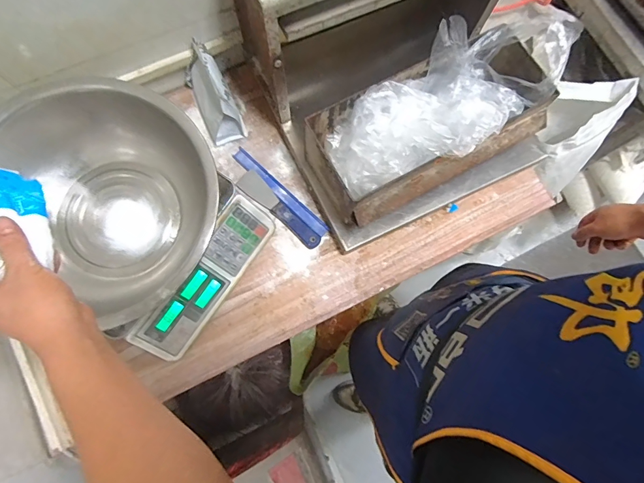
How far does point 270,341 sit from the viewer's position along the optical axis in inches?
28.97

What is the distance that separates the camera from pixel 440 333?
0.442 meters

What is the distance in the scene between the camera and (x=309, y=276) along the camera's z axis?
2.507ft

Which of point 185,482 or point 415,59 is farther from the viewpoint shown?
point 415,59

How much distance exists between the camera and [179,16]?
2.313 ft

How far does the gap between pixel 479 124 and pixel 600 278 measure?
367mm

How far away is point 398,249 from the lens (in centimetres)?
78.2

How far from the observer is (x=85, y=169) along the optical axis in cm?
66.4

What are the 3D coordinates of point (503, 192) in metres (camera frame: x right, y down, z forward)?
(0.396, -0.108, 0.822)

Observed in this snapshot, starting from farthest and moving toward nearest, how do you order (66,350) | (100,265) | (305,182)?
(305,182)
(100,265)
(66,350)

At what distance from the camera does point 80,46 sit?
677mm

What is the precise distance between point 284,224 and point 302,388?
1.811ft

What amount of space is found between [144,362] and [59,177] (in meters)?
0.366

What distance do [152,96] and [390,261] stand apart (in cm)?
52.2

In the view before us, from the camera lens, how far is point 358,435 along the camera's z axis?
141.4 centimetres

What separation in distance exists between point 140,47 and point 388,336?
2.308 ft

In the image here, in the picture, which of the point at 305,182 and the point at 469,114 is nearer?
the point at 469,114

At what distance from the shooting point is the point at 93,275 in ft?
2.108

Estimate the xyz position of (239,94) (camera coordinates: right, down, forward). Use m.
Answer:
(-0.190, -0.338, 0.867)

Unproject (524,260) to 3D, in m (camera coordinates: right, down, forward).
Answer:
(0.870, 0.080, 1.620)

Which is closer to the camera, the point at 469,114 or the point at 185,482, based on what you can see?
the point at 185,482

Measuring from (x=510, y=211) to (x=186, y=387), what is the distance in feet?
2.473

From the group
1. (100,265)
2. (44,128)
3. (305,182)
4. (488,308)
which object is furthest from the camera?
(305,182)
